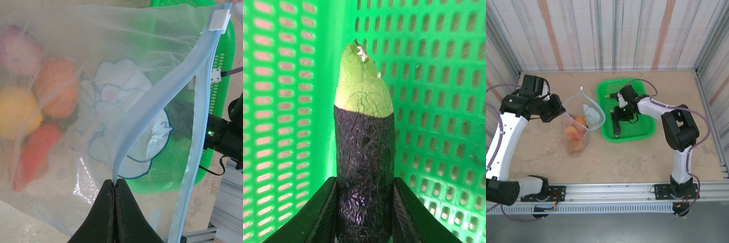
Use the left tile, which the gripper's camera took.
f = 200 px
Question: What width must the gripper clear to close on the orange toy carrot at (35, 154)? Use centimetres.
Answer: A gripper closing on the orange toy carrot at (35, 154) needs an opening of about 3.7 centimetres.

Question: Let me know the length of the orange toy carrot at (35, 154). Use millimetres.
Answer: The span of the orange toy carrot at (35, 154) along its longest direction is 125 millimetres.

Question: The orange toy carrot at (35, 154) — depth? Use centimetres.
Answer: Measured from the camera, the orange toy carrot at (35, 154) is 29.4 centimetres away.

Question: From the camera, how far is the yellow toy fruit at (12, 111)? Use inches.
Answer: The range from the camera to the yellow toy fruit at (12, 111) is 11.4 inches.

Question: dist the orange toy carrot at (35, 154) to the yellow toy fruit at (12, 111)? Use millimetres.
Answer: The straight-line distance between the orange toy carrot at (35, 154) and the yellow toy fruit at (12, 111) is 72 millimetres.

